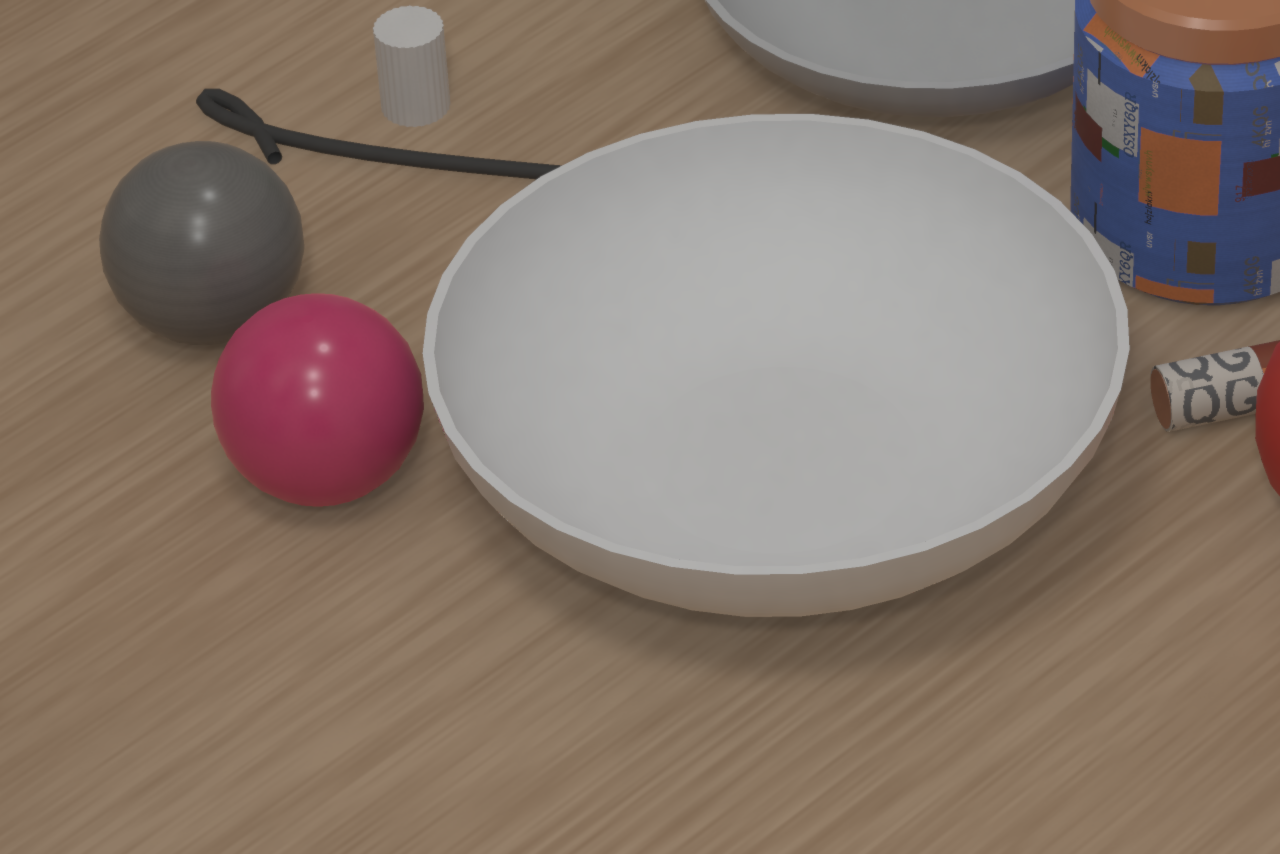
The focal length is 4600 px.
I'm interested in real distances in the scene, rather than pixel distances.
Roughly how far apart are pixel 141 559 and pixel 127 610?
0.064 ft

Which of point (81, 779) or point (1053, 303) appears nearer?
point (81, 779)

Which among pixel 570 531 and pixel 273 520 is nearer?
pixel 570 531

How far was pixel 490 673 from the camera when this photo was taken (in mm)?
1188

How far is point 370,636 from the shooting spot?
3.937ft

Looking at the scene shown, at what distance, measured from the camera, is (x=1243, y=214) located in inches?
49.39

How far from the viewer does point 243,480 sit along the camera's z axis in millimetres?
1247

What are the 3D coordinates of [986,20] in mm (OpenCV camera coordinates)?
(104, -122, 1380)

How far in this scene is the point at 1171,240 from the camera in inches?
49.75

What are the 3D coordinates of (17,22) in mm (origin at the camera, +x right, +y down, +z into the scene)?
(-191, -124, 1408)

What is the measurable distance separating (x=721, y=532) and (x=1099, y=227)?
0.488ft

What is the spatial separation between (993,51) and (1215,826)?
0.315 metres

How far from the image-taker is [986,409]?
4.078 feet

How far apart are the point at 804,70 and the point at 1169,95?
0.129 metres

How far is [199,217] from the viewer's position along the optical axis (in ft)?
4.106

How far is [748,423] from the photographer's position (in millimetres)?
1249

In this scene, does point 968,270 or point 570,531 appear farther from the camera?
point 968,270
